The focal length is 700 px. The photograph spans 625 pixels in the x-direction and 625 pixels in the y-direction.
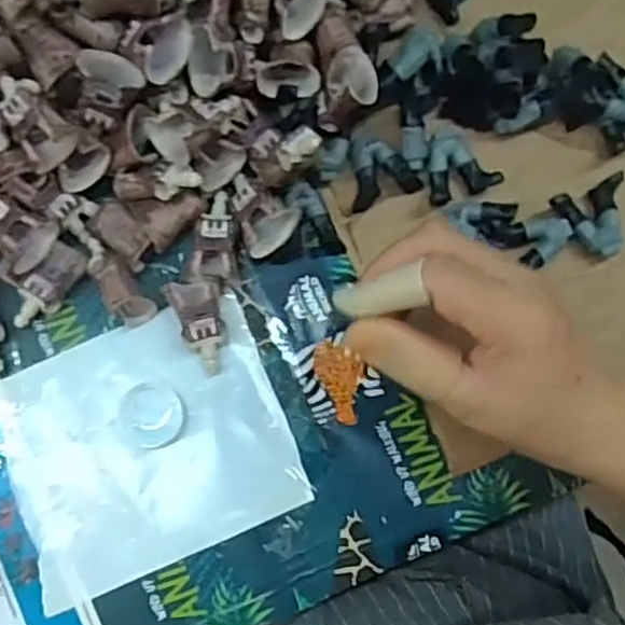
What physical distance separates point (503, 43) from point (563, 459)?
0.218 metres

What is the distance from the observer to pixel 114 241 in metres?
0.357

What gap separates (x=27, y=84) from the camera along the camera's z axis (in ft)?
1.080

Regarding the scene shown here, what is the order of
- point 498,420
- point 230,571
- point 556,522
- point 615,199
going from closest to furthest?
point 498,420 → point 230,571 → point 615,199 → point 556,522

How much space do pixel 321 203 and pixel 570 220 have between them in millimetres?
128

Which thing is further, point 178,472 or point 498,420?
point 178,472

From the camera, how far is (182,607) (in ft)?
1.119

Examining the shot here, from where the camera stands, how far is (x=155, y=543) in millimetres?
343

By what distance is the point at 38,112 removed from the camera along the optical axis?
1.071 feet

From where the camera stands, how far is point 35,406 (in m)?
0.354

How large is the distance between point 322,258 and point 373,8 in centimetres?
12.7

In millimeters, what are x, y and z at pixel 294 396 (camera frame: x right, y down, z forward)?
(-10, 44, 364)

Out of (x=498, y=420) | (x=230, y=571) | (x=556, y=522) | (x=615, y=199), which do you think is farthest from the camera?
(x=556, y=522)

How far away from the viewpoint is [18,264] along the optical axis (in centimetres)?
34.0

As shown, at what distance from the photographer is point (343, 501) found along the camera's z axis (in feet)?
1.161

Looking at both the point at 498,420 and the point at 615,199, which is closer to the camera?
the point at 498,420

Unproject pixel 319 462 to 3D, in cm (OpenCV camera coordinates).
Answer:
(0.3, 7.8, 35.7)

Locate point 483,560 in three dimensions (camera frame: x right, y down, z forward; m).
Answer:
(0.110, 0.162, 0.452)

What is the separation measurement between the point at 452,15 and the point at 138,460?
288 millimetres

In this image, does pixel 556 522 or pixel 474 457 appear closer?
pixel 474 457

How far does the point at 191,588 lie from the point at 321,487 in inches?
3.29

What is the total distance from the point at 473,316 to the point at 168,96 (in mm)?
188

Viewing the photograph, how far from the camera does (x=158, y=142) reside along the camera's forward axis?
1.160 feet
